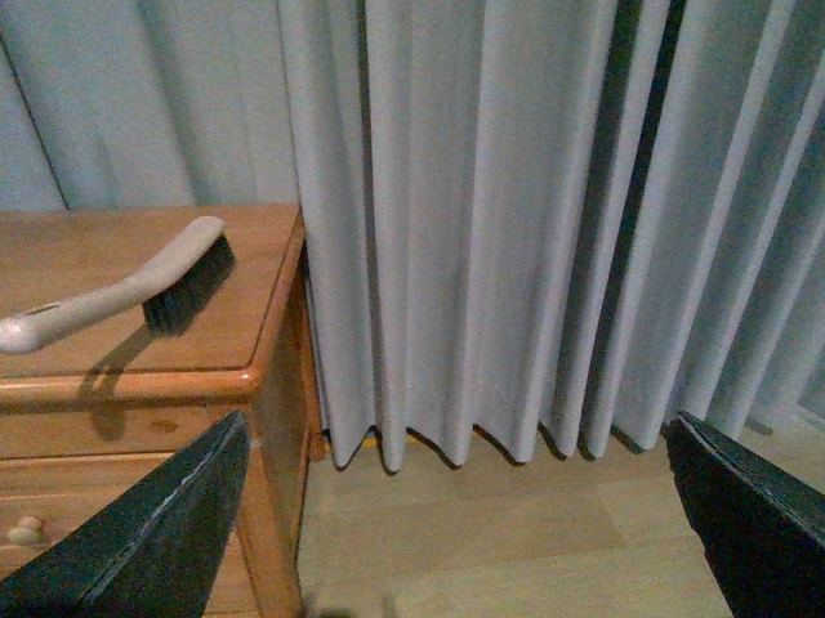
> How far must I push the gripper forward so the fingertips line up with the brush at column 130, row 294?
26.5cm
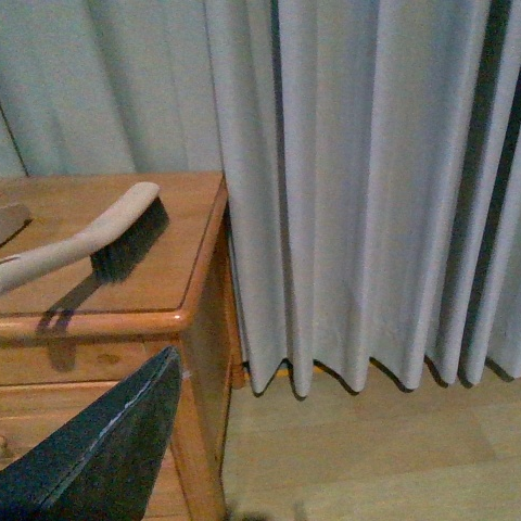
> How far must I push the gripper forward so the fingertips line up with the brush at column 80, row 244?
26.8cm
